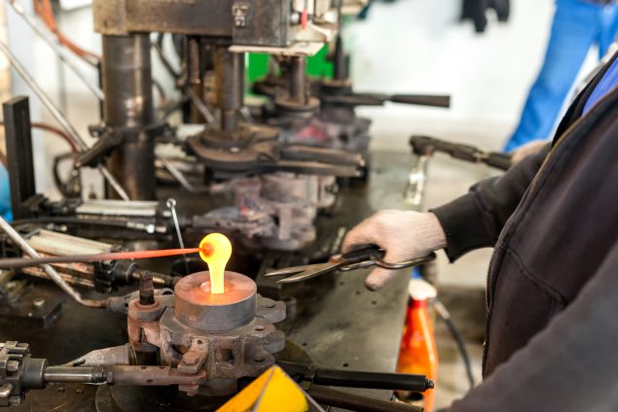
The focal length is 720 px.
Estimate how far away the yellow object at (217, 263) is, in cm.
88.2
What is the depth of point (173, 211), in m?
1.316
